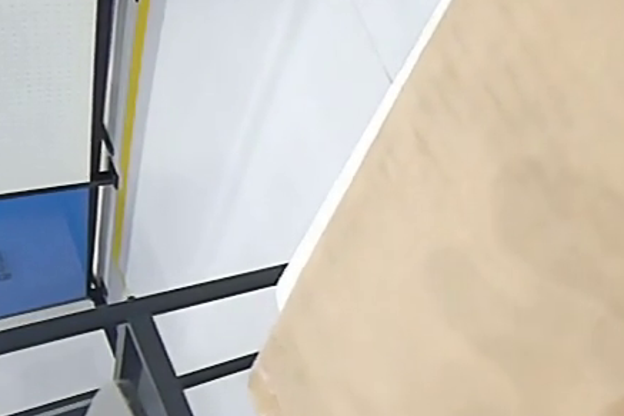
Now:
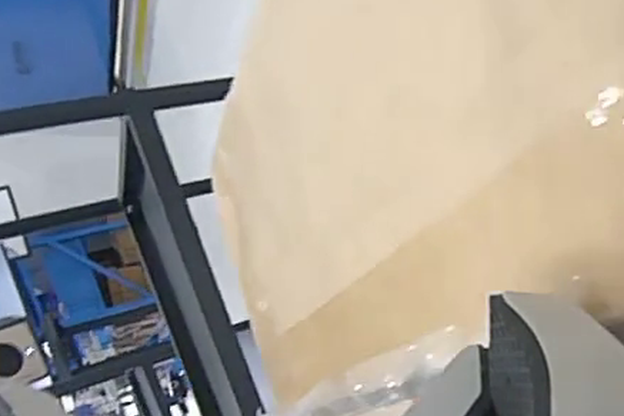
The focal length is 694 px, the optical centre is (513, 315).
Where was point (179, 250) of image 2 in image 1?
out of view
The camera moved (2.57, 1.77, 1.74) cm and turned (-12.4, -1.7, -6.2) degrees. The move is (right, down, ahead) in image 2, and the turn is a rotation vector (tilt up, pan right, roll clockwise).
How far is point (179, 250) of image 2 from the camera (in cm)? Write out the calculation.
In image 1: out of view, so can't triangulate
Depth by eye ≈ 76.4 cm
